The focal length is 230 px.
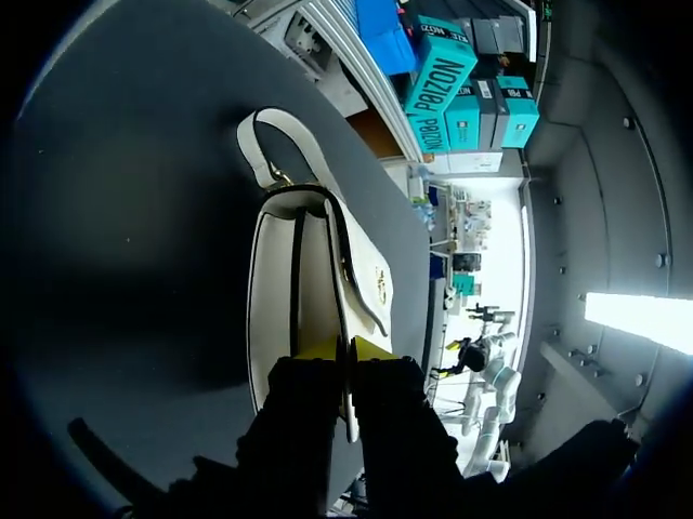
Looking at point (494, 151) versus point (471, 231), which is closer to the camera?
point (494, 151)

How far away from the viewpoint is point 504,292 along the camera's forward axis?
4398mm

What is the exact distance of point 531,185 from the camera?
3.937 m

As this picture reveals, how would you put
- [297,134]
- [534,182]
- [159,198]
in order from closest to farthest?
[159,198] < [297,134] < [534,182]

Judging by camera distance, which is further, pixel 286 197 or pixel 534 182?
pixel 534 182

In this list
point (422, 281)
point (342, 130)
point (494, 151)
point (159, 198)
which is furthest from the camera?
point (494, 151)

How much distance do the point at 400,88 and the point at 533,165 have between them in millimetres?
5379

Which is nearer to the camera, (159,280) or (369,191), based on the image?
(159,280)

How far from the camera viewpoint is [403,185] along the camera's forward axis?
3889 millimetres

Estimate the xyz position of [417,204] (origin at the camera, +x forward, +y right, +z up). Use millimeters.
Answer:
(4124, 1348, 993)

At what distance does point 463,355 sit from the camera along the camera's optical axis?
0.623 meters

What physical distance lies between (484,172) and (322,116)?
540.8 centimetres

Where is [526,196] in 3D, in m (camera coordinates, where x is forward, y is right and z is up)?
(4.069, 4.304, 1.457)

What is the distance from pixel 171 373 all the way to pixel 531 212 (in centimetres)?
595.6

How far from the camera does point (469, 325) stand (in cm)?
437.4

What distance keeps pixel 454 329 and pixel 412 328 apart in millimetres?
4618

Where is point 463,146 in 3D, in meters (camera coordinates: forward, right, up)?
(0.951, 0.595, 0.561)

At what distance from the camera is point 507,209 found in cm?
451.4

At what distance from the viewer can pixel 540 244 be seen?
12.415ft

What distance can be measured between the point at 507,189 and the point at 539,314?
3.078 m

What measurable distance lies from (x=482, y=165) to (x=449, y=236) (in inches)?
69.18

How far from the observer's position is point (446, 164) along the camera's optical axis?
13.567 feet

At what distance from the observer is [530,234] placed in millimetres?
4008
